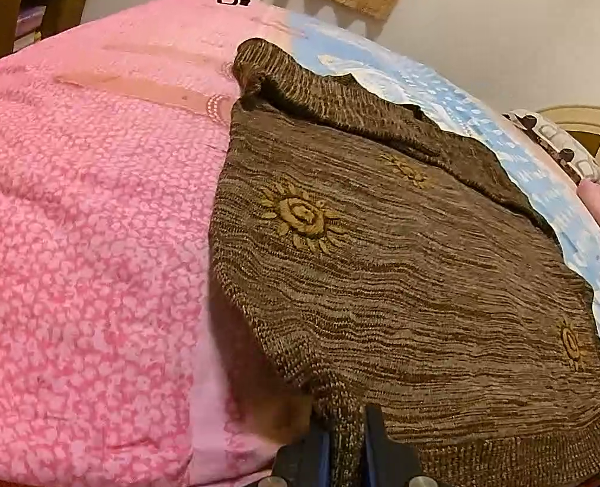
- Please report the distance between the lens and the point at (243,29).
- 21 inches
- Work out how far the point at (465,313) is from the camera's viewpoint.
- 8 inches
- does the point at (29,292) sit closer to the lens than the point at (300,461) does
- no
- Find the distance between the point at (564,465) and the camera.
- 6 inches
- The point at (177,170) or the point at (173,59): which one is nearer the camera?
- the point at (177,170)
